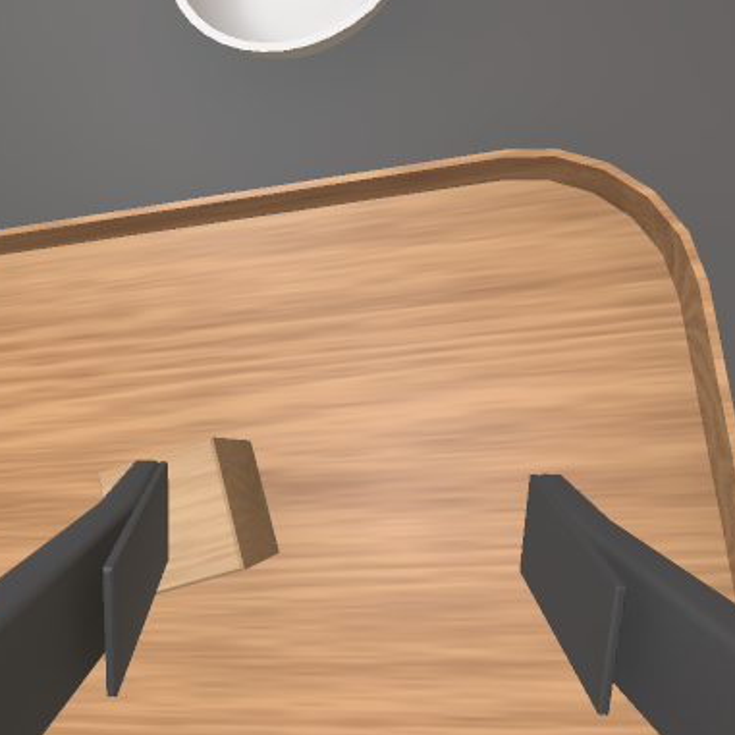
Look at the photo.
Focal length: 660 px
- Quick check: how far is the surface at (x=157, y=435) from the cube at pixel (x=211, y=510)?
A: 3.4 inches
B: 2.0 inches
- B
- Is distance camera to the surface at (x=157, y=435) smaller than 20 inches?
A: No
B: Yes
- B
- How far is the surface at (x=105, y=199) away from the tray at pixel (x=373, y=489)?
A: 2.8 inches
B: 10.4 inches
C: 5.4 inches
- C
